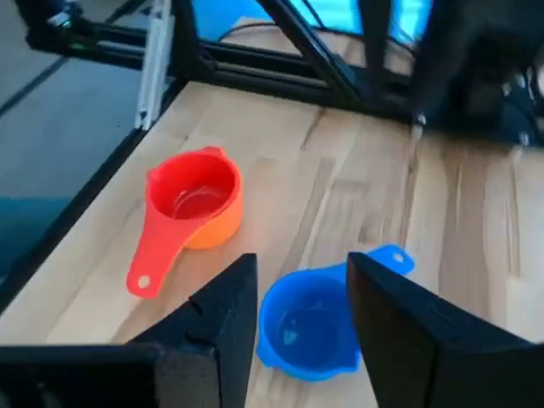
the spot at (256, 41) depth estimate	22 inches
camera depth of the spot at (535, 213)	14 inches
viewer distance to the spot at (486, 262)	13 inches
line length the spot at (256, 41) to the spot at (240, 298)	22 inches
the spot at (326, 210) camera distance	15 inches
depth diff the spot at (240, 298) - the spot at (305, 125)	-15 inches
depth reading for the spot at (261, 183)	16 inches
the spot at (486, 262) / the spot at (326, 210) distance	6 inches
